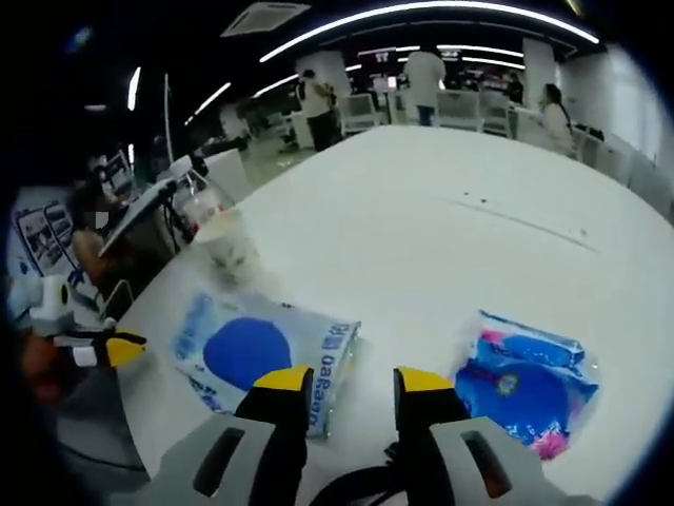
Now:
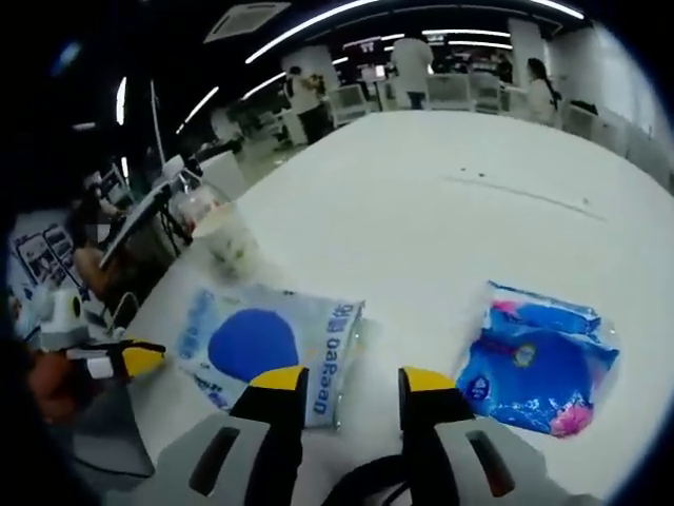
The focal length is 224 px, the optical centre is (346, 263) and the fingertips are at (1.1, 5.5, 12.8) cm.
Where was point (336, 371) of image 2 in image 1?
[329, 386]
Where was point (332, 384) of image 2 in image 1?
[324, 397]
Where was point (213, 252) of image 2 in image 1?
[214, 258]
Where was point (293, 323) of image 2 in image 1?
[289, 336]
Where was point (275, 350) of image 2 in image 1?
[270, 360]
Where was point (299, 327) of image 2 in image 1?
[295, 340]
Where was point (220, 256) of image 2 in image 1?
[221, 262]
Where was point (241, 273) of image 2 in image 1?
[240, 279]
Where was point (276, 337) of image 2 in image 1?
[272, 348]
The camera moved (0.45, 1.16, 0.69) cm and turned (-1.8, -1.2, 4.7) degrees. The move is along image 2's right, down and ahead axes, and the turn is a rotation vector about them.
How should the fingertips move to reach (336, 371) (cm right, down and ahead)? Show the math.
In image 1: (329, 386)
Lens distortion: too large to triangulate
Depth: about 13.8 cm
Right of the camera: about -0.7 cm
Down from the camera: about 7.3 cm
From the fingertips = (right, down, depth) - fingertips = (-0.7, 7.3, 13.8) - (1.1, 5.5, 12.8) = (-1.8, 1.8, 1.0) cm
Between the fingers? maybe
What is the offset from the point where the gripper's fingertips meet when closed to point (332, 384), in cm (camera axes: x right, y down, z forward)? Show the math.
In image 1: (324, 397)
Lens distortion: too large to triangulate
Depth: about 13.4 cm
Right of the camera: about -1.0 cm
Down from the camera: about 8.1 cm
From the fingertips = (right, down, depth) - fingertips = (-1.0, 8.1, 13.4) - (1.1, 5.5, 12.8) = (-2.1, 2.6, 0.6) cm
Between the fingers? no
